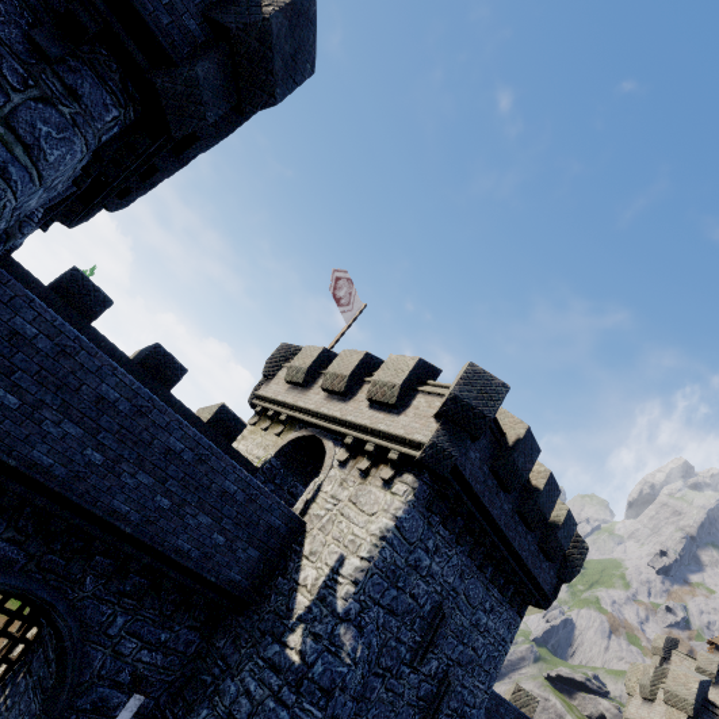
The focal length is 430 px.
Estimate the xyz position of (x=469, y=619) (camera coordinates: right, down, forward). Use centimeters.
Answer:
(360, 859, 1383)

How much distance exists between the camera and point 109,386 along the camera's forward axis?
893cm

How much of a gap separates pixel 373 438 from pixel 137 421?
6647 mm

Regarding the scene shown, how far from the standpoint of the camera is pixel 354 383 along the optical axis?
15439 millimetres

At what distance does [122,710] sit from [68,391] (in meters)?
7.13

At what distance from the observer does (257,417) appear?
18219mm

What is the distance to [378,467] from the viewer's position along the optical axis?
41.8ft

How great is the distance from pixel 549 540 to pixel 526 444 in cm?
483

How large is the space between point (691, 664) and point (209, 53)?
5327 centimetres

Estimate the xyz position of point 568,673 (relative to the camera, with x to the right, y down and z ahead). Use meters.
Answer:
(36.32, 55.06, 73.19)

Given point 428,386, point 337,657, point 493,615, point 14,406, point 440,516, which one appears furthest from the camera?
point 493,615

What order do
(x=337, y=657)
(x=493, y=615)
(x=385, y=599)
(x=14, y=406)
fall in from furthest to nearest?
(x=493, y=615)
(x=385, y=599)
(x=337, y=657)
(x=14, y=406)

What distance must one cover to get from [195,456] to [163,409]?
1430 millimetres

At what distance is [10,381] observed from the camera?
786 cm

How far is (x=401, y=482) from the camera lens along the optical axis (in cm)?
1190

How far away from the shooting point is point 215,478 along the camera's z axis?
10.6m

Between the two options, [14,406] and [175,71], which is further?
[14,406]

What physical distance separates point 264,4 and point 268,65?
740mm

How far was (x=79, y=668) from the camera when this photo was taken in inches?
361

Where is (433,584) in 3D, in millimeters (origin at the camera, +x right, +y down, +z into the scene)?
(2175, 6630, 12368)

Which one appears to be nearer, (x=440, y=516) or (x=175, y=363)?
(x=440, y=516)

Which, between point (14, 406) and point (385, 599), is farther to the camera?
point (385, 599)

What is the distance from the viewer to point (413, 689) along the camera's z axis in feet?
39.9
